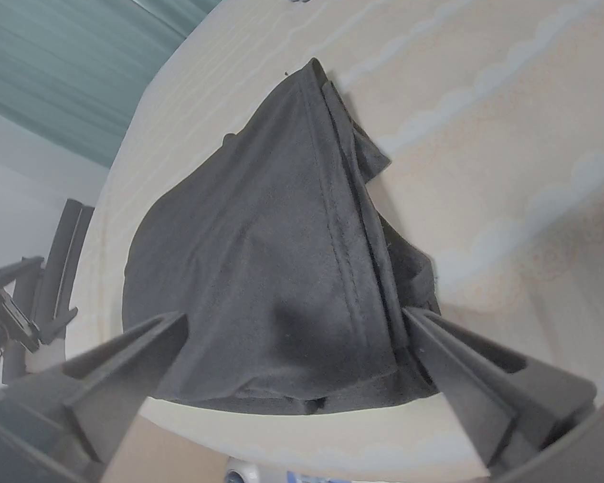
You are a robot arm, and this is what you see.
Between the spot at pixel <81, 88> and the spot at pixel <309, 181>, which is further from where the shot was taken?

The spot at pixel <81, 88>.

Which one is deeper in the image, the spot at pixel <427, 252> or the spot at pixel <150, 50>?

The spot at pixel <150, 50>.

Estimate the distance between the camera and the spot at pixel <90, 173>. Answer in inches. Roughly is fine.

73 in.

